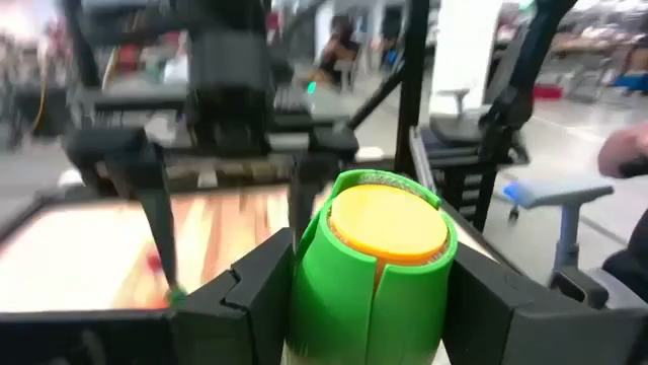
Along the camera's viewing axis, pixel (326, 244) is seven centimetres out.
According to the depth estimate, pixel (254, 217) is fifty-eight centimetres from the camera.
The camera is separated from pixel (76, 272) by forty-five centimetres.
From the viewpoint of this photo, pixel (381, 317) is seven centimetres away.
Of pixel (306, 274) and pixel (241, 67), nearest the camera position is pixel (306, 274).
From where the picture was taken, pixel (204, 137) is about twenty-two centimetres away.
